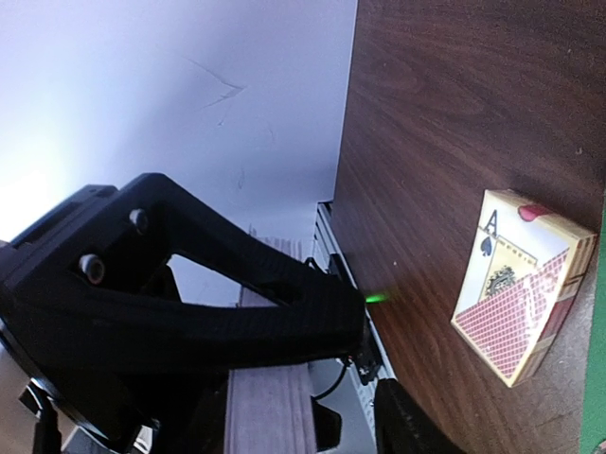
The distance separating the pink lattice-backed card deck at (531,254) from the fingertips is 4.6 inches.
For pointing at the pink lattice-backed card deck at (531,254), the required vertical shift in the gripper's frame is up.
